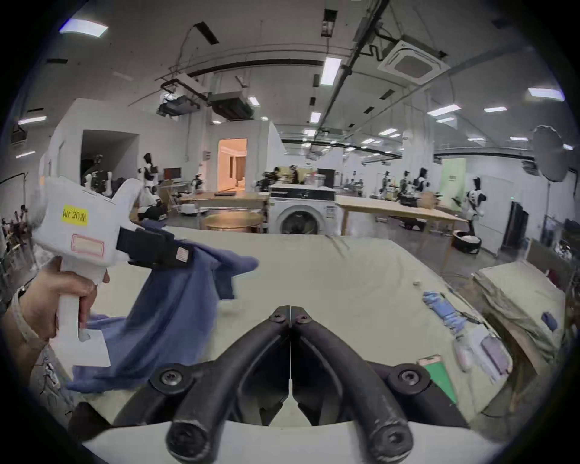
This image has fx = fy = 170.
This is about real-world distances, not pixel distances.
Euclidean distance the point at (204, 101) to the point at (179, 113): 1.03 m.
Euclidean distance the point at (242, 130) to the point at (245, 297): 6.67 m.
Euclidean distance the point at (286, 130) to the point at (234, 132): 3.52 m.
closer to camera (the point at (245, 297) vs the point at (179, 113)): The point at (245, 297).
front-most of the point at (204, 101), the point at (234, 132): The point at (204, 101).
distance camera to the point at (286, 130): 8.05 m.
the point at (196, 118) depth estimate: 4.71 m.
